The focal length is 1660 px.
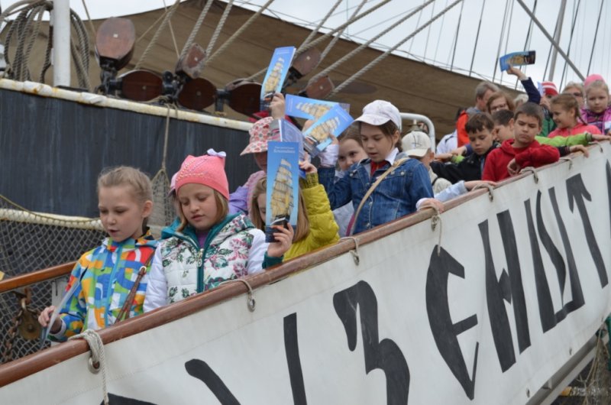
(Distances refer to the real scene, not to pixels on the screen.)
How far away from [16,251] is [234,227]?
576cm

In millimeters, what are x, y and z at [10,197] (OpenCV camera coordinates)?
(-1952, -33, 10980)

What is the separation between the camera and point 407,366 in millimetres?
5636

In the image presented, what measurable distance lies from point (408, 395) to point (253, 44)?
15.1 meters

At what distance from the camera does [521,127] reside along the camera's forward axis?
937 centimetres

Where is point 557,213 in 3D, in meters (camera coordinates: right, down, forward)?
(1.28, 0.06, 8.47)

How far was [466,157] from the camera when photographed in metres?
10.9

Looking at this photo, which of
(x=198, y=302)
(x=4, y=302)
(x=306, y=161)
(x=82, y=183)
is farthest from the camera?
(x=82, y=183)

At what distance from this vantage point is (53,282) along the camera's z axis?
261 inches

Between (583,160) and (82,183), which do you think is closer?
(583,160)

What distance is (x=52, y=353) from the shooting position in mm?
3324

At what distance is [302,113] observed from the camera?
5472 millimetres

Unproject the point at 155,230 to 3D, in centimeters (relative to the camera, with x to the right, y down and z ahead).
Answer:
(-107, 20, 1187)

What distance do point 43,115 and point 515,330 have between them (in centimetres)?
505

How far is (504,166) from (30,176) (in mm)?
3407

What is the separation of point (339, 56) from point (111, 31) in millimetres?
8062

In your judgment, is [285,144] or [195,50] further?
[195,50]

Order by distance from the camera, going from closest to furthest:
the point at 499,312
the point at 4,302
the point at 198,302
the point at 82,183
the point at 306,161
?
the point at 198,302
the point at 306,161
the point at 499,312
the point at 4,302
the point at 82,183

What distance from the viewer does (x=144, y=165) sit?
40.0 feet

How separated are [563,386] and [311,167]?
3.13m

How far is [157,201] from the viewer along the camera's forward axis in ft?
39.7

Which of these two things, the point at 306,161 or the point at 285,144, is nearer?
the point at 285,144

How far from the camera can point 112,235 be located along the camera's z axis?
228 inches
